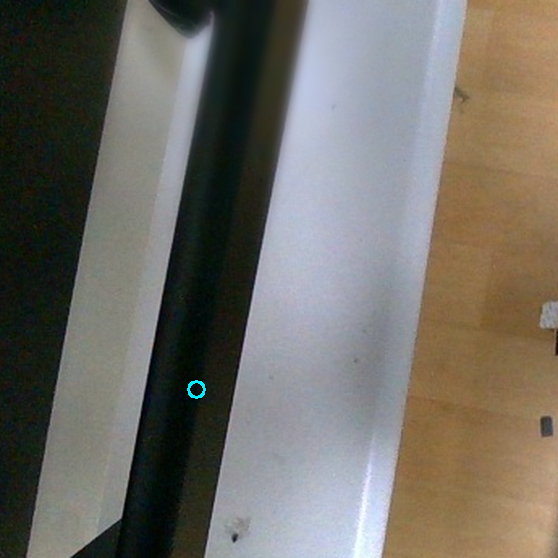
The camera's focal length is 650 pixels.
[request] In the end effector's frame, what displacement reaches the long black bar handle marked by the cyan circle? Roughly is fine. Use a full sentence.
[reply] My fingers reach the long black bar handle marked by the cyan circle once I move 0.03 meters left, 0.03 meters up and 0.01 meters back.
